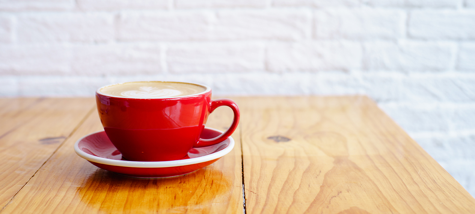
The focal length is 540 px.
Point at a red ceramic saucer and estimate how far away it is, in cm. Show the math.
Pixel: (149, 169)
Opposite edges: (75, 151), (229, 151)
Size in pixels = 229 - 75 = 154 px
Physical size ≈ 14.4 cm
Depth = focal length · physical size / size in pixels = 540 · 14.4 / 154 = 50.5 cm
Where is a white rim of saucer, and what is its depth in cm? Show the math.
Pixel: (152, 162)
Opposite edges: (81, 157), (234, 147)
Size in pixels = √((234 - 81)² + (157 - 147)²) = 153 px
Physical size ≈ 13.8 cm
Depth = focal length · physical size / size in pixels = 540 · 13.8 / 153 = 48.7 cm
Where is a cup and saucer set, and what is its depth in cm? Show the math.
Pixel: (156, 130)
Opposite edges: (75, 143), (236, 124)
Size in pixels = √((236 - 75)² + (143 - 124)²) = 162 px
Physical size ≈ 15.5 cm
Depth = focal length · physical size / size in pixels = 540 · 15.5 / 162 = 51.7 cm
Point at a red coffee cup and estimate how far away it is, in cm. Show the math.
Pixel: (159, 123)
Opposite edges: (102, 124), (238, 120)
Size in pixels = √((238 - 102)² + (124 - 120)²) = 136 px
Physical size ≈ 12.9 cm
Depth = focal length · physical size / size in pixels = 540 · 12.9 / 136 = 51.2 cm
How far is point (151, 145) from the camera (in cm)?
51.4
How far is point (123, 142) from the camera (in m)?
0.520
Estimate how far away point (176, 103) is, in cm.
50.2
